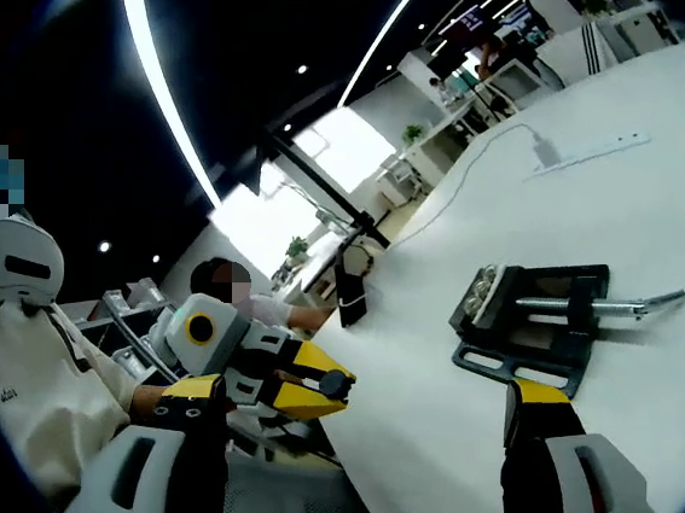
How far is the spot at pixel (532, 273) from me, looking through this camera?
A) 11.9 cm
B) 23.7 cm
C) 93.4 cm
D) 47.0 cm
B)
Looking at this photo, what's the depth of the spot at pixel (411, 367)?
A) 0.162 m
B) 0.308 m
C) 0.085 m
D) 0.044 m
B)
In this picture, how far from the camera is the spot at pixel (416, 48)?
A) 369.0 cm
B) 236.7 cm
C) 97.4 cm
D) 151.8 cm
A)
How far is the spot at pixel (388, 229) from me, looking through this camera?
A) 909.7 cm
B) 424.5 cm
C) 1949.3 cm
B)
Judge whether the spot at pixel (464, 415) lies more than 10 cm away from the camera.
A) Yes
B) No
A)
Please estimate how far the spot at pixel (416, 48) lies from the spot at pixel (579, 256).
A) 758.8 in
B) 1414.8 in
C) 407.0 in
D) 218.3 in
D)
